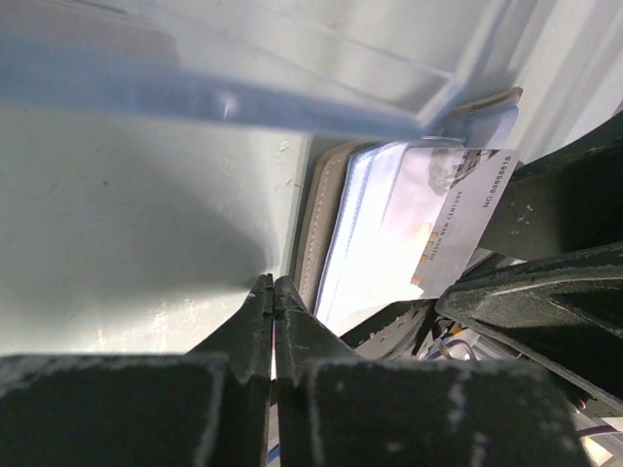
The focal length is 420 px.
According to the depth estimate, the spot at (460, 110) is 198 mm from the camera.
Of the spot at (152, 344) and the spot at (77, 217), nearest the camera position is the spot at (77, 217).
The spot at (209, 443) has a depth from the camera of 32 mm.
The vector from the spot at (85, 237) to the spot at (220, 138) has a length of 39 mm.
